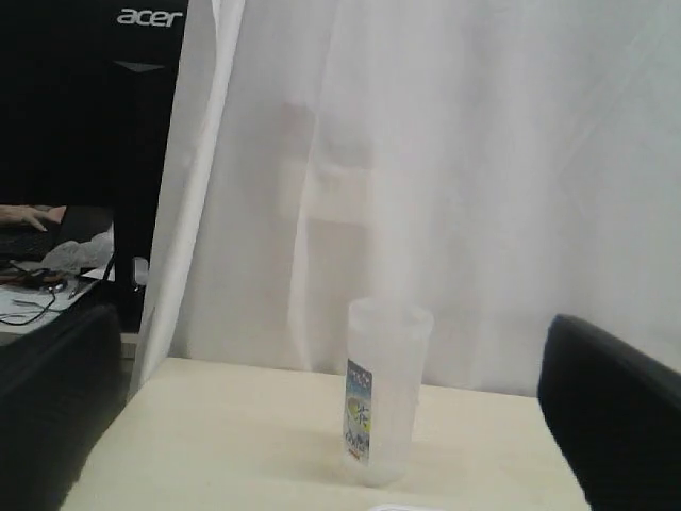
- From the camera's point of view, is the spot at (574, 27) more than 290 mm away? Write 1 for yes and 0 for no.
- 1
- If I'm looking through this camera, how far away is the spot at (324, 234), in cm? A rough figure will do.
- 67 cm.
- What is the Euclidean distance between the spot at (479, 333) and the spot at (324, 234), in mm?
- 250 mm.
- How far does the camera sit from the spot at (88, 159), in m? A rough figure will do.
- 1.00 m.
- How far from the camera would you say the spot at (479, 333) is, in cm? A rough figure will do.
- 71 cm.
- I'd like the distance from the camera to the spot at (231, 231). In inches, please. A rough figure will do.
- 27 in.
